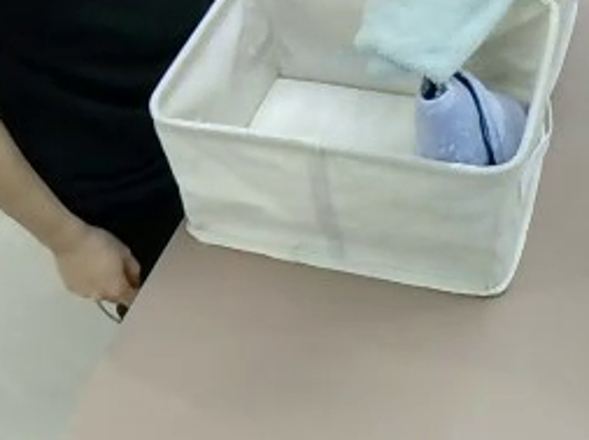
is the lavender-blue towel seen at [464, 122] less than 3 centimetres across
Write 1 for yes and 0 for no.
0

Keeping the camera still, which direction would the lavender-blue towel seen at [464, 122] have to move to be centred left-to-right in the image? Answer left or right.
left

